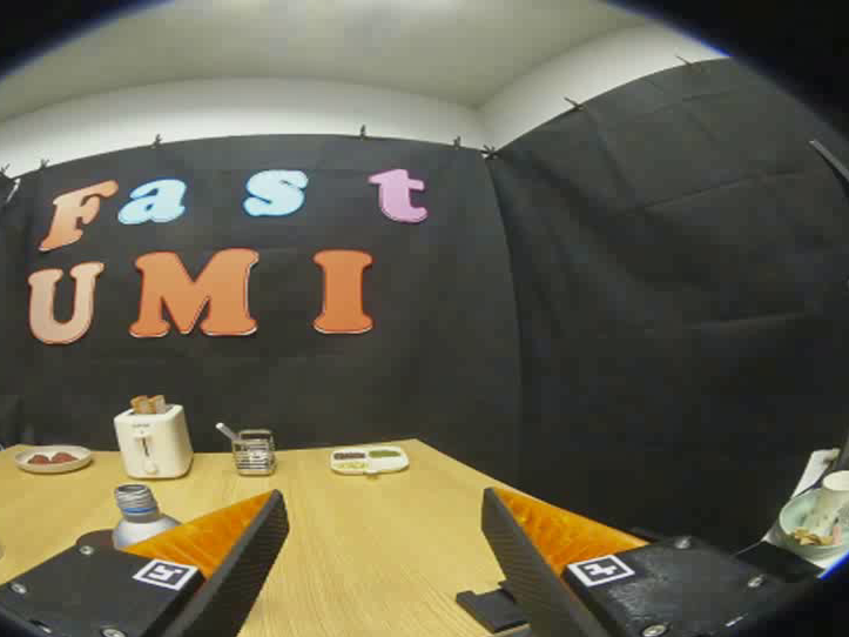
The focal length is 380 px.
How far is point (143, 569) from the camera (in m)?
0.07
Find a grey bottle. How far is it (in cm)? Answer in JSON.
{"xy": [137, 515], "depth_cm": 22.6}
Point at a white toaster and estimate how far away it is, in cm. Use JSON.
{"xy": [152, 440], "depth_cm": 69.0}
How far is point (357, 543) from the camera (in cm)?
47.4
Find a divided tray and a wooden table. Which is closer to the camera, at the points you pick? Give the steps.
Divided tray: at (370, 462), depth: about 86.0 cm
Wooden table: at (363, 565), depth: about 40.6 cm
Depths: 40.6 < 86.0
Closer to the camera: wooden table
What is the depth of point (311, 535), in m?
0.50
